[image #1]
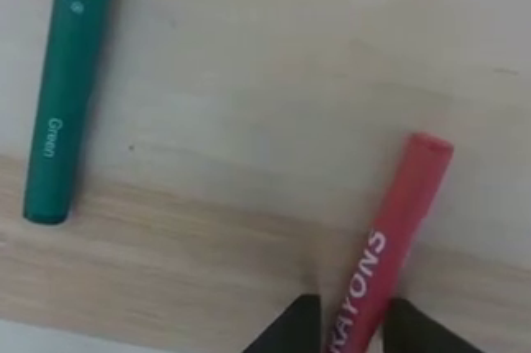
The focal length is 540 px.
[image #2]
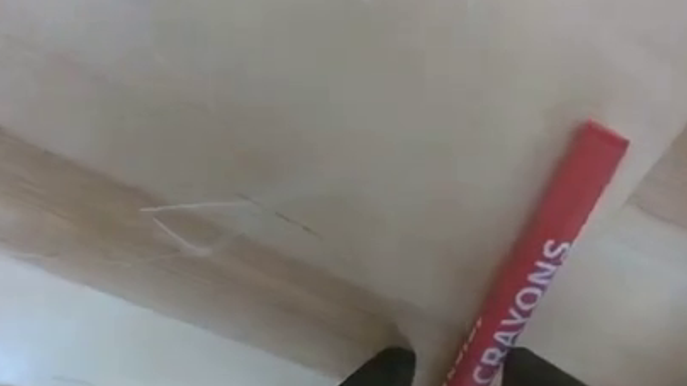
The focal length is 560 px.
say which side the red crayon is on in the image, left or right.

right

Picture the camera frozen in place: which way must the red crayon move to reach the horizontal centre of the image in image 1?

left

